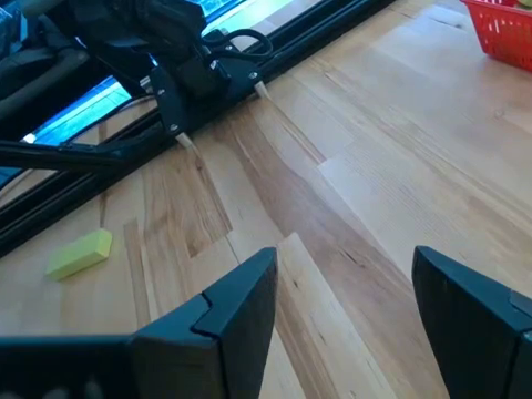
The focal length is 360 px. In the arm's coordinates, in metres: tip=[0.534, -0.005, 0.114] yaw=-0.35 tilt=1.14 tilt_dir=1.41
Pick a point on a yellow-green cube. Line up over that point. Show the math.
Yellow-green cube: at (84, 253)
Going straight down, the gripper lands at: (419, 373)
Gap right in the image ≈ -0.283 m
Gap up in the image ≈ 0.130 m
Image right, in the arm's axes = (cos(yaw), sin(yaw)) = (cos(-0.35), sin(-0.35)) = (0.939, -0.343)
Image up, in the arm's axes = (-sin(yaw), cos(yaw)) = (0.343, 0.939)
Move = gap right × image right + gap up × image up = -0.283 × (0.939, -0.343) + 0.130 × (0.343, 0.939) = (-0.221, 0.219) m
Target = tip + move = (0.534, -0.005) + (-0.221, 0.219) = (0.313, 0.214) m
Distance to move = √((-0.221)² + 0.219²) = 0.311 m
Lined up to begin with (within 0.02 m)? 0.311 ≥ 0.02, so no
